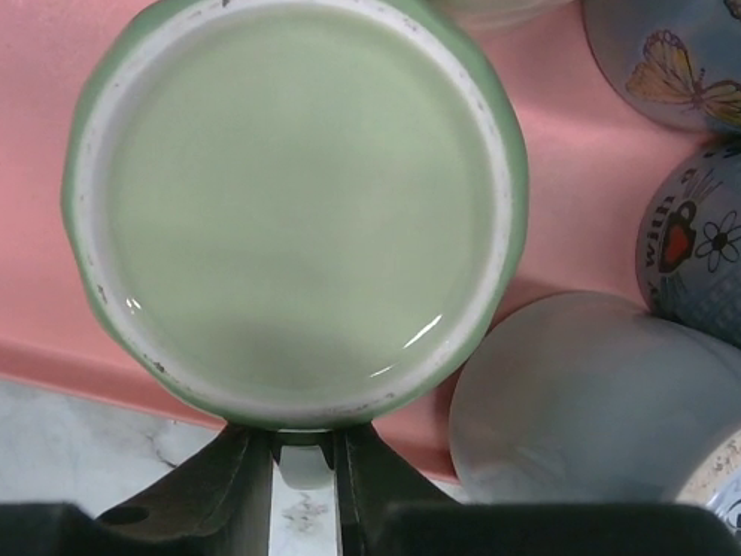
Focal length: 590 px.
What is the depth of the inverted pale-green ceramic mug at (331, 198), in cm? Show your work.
Physical span: about 7.8 cm
Endpoints: (63, 198), (527, 198)
Apparent span = 527 - 63 = 464 px
Depth = focal length * physical span / apparent span = 590 * 7.8 / 464 = 9.9 cm
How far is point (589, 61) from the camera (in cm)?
16.8
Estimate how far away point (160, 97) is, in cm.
9.3
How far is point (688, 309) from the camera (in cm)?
16.3
